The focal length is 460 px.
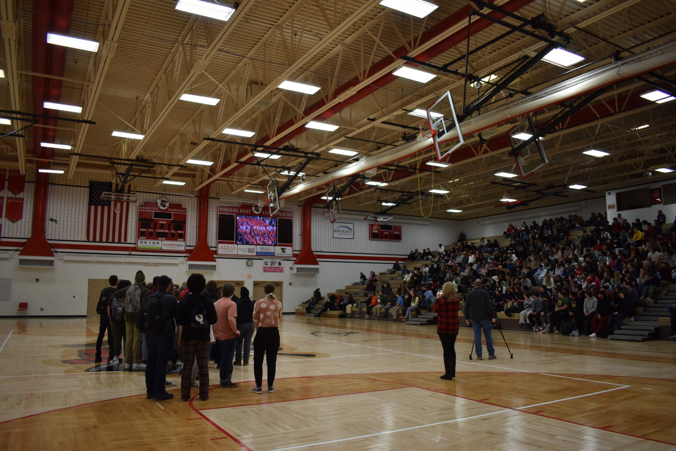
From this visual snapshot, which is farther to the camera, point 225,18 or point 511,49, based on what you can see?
point 511,49

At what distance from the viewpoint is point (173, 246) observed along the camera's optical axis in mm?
24953

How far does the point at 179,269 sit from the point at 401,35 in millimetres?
18627

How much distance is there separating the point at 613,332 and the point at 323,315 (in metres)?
15.3

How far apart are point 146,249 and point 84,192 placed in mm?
4057

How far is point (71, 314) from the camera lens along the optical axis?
895 inches

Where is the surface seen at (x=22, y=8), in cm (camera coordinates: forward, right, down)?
(977, -665, -457)

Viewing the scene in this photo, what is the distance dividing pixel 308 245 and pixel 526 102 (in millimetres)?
18428

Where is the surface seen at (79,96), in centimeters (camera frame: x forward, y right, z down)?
(1527, -850, -425)

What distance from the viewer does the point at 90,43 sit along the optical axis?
9.48 meters

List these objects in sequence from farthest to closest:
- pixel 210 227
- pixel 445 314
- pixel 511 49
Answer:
1. pixel 210 227
2. pixel 511 49
3. pixel 445 314

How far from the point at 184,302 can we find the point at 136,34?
28.8 ft

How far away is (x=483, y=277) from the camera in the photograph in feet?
72.0

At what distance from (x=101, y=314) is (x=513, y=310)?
13899 mm

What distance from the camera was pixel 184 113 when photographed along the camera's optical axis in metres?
16.5

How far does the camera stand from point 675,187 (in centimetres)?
2188

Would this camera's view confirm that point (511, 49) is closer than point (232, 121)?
Yes

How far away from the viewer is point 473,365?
8.73 meters

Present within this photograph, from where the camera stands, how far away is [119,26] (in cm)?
888

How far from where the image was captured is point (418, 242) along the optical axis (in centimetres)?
3303

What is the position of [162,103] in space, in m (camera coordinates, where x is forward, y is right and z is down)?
(15.12, -5.72, -3.97)

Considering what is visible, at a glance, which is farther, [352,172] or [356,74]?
[352,172]

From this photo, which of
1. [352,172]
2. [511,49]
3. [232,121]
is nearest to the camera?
[511,49]
